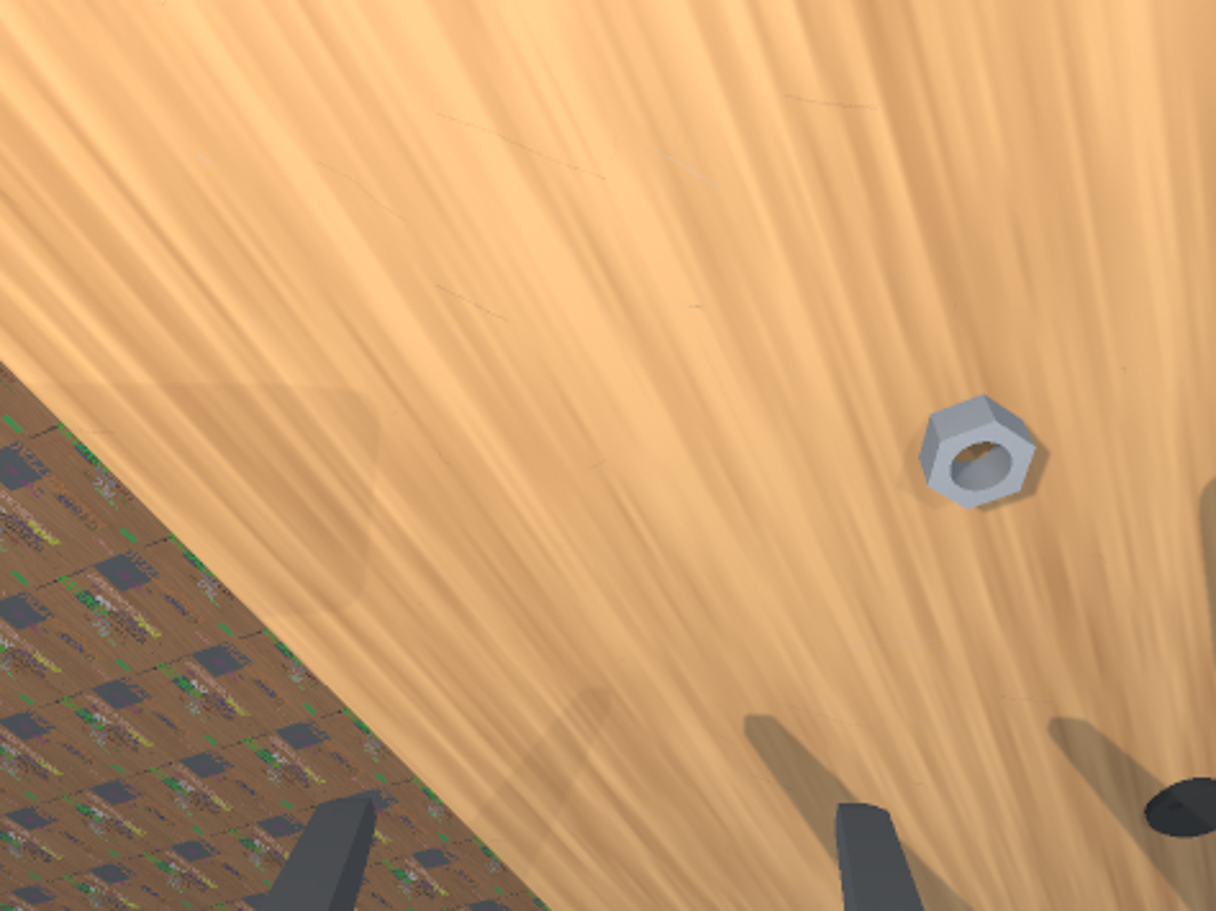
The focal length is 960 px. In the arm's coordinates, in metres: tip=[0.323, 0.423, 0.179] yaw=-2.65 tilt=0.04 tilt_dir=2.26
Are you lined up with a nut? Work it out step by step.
Nut: at (981, 470)
Spot straight below the gripper: (634, 414)
Gap right in the image ≈ 0.073 m
Gap up in the image ≈ -0.012 m
Image right, in the arm's axes = (cos(yaw), sin(yaw)) = (cos(-2.65), sin(-2.65)) = (-0.882, -0.472)
Image up, in the arm's axes = (-sin(yaw), cos(yaw)) = (0.472, -0.882)
Move = gap right · image right + gap up · image up = 0.073 · (-0.882, -0.472) + (-0.012) · (0.472, -0.882) = (-0.070, -0.024) m
Target = tip + move = (0.323, 0.423) + (-0.070, -0.024) = (0.253, 0.399) m
Length of the move = √((-0.070)² + (-0.024)²) = 0.074 m
Lined up (within 0.02 m)? 0.074 ≥ 0.02, so no
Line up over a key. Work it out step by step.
Key: at (1201, 809)
Spot straight below the gripper: (634, 414)
Gap right in the image ≈ 0.162 m
Gap up in the image ≈ -0.136 m
Image right, in the arm's axes = (cos(yaw), sin(yaw)) = (cos(-2.65), sin(-2.65)) = (-0.882, -0.472)
Image up, in the arm's axes = (-sin(yaw), cos(yaw)) = (0.472, -0.882)
Move = gap right · image right + gap up · image up = 0.162 · (-0.882, -0.472) + (-0.136) · (0.472, -0.882) = (-0.207, 0.043) m
Target = tip + move = (0.323, 0.423) + (-0.207, 0.043) = (0.116, 0.466) m
Length of the move = √((-0.207)² + 0.043²) = 0.211 m
Lined up already (within 0.02 m)? 0.211 ≥ 0.02, so no
